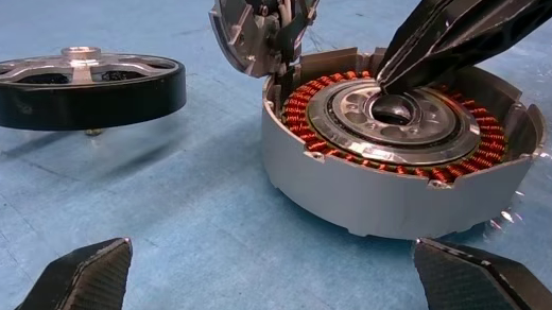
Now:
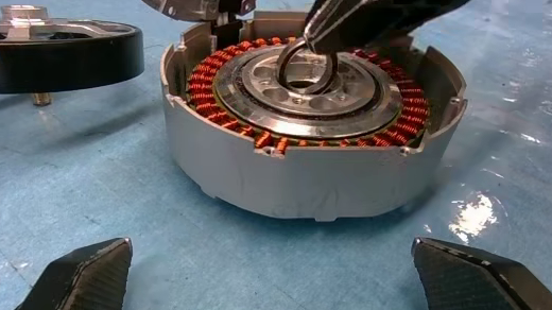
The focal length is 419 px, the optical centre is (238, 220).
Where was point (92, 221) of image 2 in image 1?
[152, 243]
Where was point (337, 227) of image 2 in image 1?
[371, 244]
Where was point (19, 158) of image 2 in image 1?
[80, 186]
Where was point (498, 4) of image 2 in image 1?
hidden
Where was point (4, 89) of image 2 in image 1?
[70, 127]
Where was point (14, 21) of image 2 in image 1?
[73, 63]
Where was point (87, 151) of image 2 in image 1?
[140, 177]
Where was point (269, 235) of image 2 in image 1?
[310, 252]
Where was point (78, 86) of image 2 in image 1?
[134, 121]
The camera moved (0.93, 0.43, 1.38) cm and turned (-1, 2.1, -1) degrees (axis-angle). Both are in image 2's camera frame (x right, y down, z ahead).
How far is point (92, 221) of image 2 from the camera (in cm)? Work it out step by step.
Same point in image 1: (152, 243)
Lens distortion: small
Without the rotation = (152, 243) rotated by (1, -2.1, 1) degrees = (136, 234)
Parallax in x = 136 - 92 = 44 px
Pixels from centre = 136 - 238 = -102 px
Depth = (focal length * move right - pixels from centre * move ahead) / parallax = (419 * 0.93 - (-102) * 1.38) / 44 = (389.67 - (-140.76)) / 44 = 530.43 / 44 = 12.1 cm
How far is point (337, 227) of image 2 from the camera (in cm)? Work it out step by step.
Same point in image 1: (371, 244)
Lens distortion: small
Without the rotation = (371, 244) rotated by (1, -2.1, 1) degrees = (354, 239)
Parallax in x = 354 - 337 = 17 px
Pixels from centre = 354 - 238 = 116 px
Depth = (focal length * move right - pixels from centre * move ahead) / parallax = (419 * 0.93 - 116 * 1.38) / 17 = (389.67 - 160.08) / 17 = 229.59 / 17 = 13.5 cm
